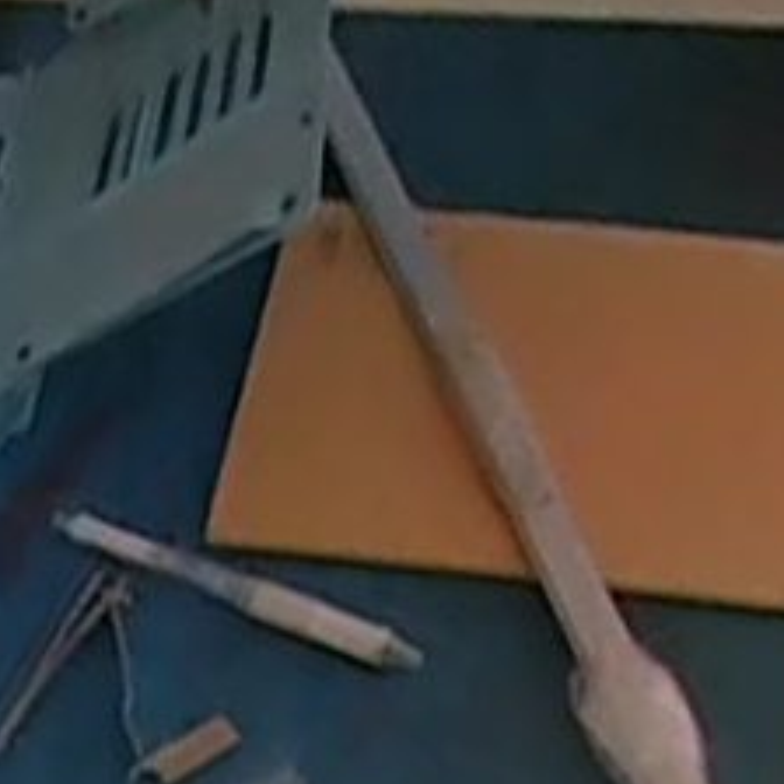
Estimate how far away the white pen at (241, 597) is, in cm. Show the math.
Edge pixels: (55, 514), (421, 664)
Physical size parallel to the image plane ~ 13.4 cm
Apparent size = sqrt((421 - 55)**2 + (664 - 514)**2) = 396 px
Focal length ~ 2030 px
Depth = focal length * physical size / apparent size = 2030 * 13.4 / 396 = 68.7 cm
